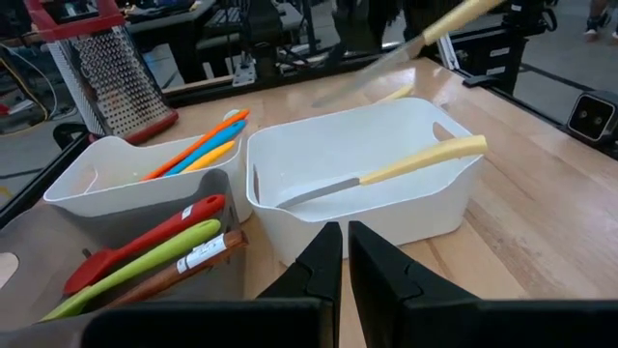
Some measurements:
the surface at (3, 180) camera depth: 2750 mm
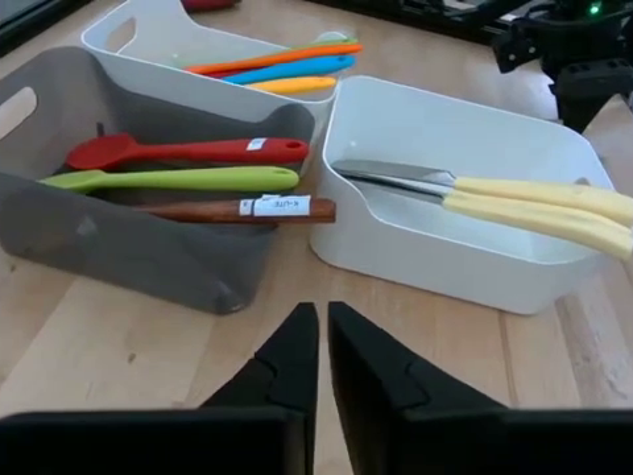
the red spatula seen at (185, 152) camera depth: 275 mm
